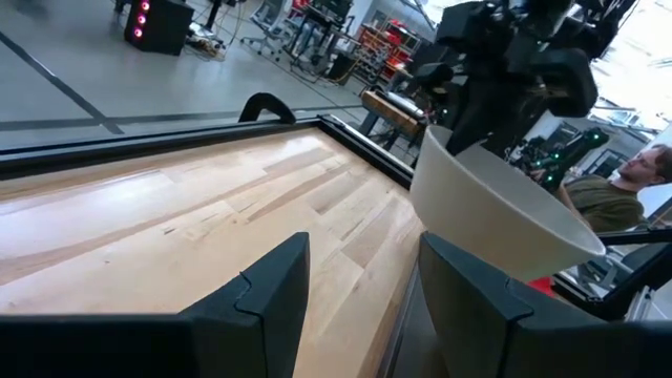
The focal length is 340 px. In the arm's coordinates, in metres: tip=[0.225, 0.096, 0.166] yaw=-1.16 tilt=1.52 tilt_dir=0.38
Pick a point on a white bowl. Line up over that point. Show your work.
White bowl: pixel (481, 205)
Where the gripper would land: below the image
Error right in the image ≈ 0.098 m
Error up in the image ≈ 0.120 m
Image right, in the arm's axes = (cos(yaw), sin(yaw)) = (cos(-1.16), sin(-1.16)) = (0.399, -0.917)
Image up, in the arm's axes = (-sin(yaw), cos(yaw)) = (0.917, 0.399)
Move = error right × image right + error up × image up = 0.098 × (0.399, -0.917) + 0.120 × (0.917, 0.399) = (0.149, -0.042) m
New position = tip + move = (0.225, 0.096) + (0.149, -0.042) = (0.374, 0.054) m
Length of the move = √(0.149² + (-0.042)²) = 0.155 m
Lined up before moving (within 0.02 m)? 0.155 ≥ 0.02, so no
